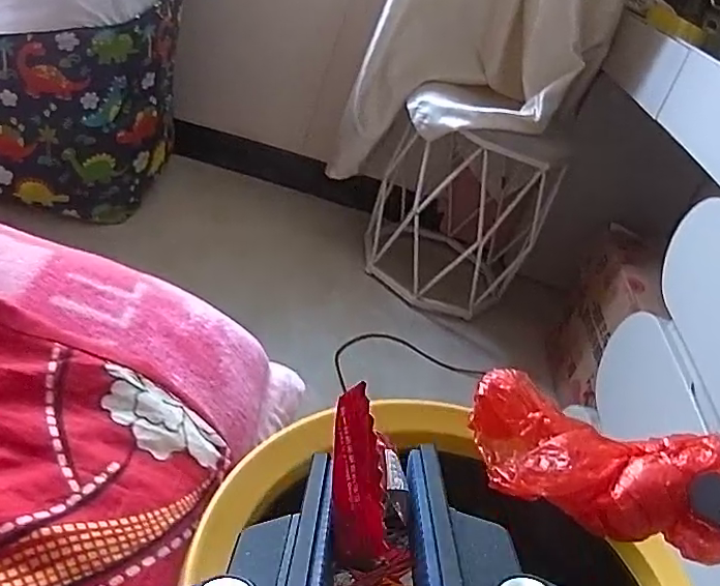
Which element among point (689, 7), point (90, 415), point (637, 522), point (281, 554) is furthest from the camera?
point (689, 7)

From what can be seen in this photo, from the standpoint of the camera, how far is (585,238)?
150.5cm

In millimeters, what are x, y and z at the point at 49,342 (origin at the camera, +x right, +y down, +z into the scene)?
(-166, 25, 311)

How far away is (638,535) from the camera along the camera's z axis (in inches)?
9.60

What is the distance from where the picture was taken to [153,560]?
0.26 meters

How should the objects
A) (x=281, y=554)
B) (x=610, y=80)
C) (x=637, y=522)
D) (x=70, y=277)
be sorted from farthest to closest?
(x=610, y=80) → (x=70, y=277) → (x=637, y=522) → (x=281, y=554)

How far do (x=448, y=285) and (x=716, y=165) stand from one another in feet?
2.48

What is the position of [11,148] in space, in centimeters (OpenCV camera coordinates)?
(-67.7, -28.8, 108.9)

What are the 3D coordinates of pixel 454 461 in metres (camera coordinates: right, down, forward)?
(0.055, 0.097, 0.357)

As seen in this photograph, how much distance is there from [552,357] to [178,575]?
1.20 meters

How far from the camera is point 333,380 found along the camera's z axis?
44.47 inches

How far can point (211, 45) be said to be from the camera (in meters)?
1.39

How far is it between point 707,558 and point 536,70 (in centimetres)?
109.0

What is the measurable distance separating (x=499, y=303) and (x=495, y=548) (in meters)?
1.43

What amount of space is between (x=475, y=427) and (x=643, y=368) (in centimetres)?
63.7

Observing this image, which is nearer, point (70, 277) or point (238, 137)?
point (70, 277)

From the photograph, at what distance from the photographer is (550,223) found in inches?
58.54

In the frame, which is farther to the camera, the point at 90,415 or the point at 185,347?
the point at 185,347

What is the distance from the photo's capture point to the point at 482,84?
50.66 inches

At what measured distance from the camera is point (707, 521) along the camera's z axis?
22.7cm

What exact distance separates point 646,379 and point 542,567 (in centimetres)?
51.6

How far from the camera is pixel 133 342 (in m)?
0.36

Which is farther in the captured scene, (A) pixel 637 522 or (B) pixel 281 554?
(A) pixel 637 522
